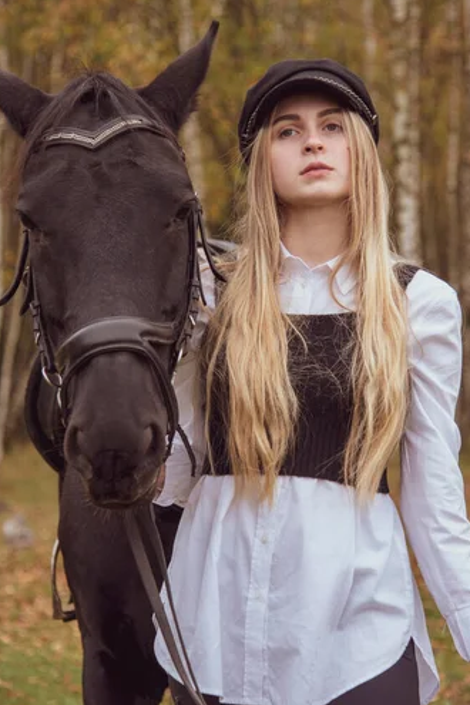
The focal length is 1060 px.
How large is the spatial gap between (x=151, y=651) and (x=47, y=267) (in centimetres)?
120

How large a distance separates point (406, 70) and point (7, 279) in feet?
21.7

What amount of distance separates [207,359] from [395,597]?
73cm

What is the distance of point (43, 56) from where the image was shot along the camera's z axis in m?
18.5

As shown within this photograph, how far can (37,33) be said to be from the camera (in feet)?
45.3

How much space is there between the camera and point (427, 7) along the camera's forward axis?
63.5 feet

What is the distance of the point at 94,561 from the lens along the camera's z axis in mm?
3059

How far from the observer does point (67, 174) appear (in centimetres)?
236

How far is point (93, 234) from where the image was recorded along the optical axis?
2.27 meters

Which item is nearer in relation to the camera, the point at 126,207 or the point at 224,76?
the point at 126,207

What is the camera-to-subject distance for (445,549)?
239 centimetres

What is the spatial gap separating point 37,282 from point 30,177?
0.85ft

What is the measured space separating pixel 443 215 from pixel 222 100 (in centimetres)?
1227

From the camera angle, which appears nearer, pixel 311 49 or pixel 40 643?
pixel 40 643

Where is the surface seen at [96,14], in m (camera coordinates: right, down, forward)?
(-1.87, -4.55, 14.25)

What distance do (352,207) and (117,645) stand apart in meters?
1.40

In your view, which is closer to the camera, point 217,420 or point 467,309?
point 217,420

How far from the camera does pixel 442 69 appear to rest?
19619mm

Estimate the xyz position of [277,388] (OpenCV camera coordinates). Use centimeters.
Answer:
(10, 8, 246)

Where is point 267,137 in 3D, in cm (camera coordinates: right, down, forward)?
(8, -55, 269)

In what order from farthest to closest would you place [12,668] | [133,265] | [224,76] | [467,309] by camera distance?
1. [467,309]
2. [224,76]
3. [12,668]
4. [133,265]

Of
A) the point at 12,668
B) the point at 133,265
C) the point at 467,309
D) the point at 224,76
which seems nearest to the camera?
the point at 133,265

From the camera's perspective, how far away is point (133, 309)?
2.23m
